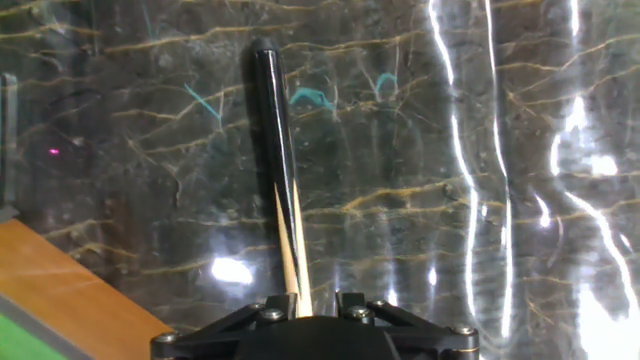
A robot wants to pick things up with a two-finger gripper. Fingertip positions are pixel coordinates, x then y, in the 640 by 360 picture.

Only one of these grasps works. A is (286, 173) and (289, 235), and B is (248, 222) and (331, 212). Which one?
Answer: B

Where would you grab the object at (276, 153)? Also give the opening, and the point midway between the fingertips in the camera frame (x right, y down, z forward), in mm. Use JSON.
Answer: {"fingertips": [[265, 195], [306, 184]], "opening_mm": 29, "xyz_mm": [-25, 9, 303]}

